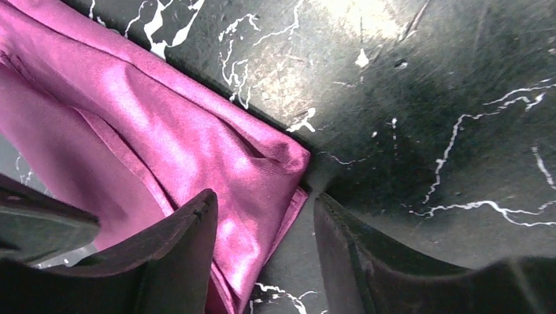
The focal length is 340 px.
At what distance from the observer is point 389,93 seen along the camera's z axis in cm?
12.2

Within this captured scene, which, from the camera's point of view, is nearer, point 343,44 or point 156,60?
point 343,44

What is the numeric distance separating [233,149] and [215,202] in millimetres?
25

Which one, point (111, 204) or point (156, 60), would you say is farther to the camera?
point (111, 204)

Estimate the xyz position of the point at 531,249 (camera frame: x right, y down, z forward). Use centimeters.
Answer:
(8.9, 3.2, 12.0)

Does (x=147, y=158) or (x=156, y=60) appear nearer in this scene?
(x=156, y=60)

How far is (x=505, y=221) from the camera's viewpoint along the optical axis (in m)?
0.121

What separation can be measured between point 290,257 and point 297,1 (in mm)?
119

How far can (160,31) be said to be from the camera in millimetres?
158

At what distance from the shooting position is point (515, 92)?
0.345ft

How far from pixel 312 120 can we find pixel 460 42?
58 millimetres

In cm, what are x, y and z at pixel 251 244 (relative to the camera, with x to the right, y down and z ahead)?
(-1.3, 4.3, 16.6)

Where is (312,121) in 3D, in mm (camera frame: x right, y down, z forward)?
(14, -14, 140)

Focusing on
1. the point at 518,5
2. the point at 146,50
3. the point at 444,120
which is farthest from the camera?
the point at 146,50

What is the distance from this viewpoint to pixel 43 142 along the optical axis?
196mm

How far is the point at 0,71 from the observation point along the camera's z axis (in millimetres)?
193

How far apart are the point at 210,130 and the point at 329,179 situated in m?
0.058

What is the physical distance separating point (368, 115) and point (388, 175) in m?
0.025

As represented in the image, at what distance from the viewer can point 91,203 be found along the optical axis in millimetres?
201

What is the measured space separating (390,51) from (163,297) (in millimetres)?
101

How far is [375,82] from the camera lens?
0.123 m

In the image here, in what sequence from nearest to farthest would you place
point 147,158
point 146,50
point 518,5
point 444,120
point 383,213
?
1. point 518,5
2. point 444,120
3. point 383,213
4. point 146,50
5. point 147,158

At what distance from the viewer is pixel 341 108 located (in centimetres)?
13.2
